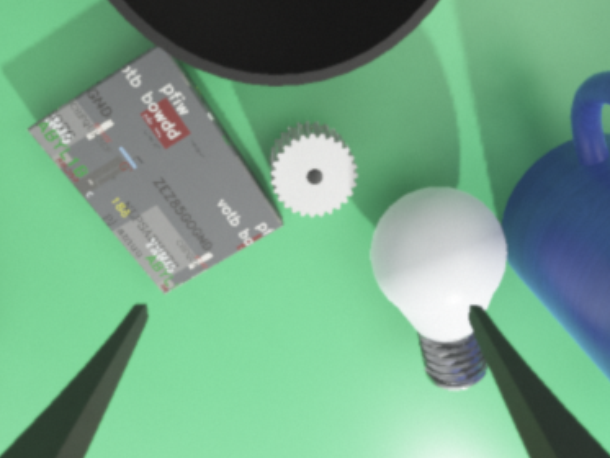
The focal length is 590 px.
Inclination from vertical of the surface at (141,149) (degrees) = 90
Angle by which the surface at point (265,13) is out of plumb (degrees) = 34
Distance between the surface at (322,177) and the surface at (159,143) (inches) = 2
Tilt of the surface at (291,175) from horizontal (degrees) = 0
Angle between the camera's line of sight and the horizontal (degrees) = 66
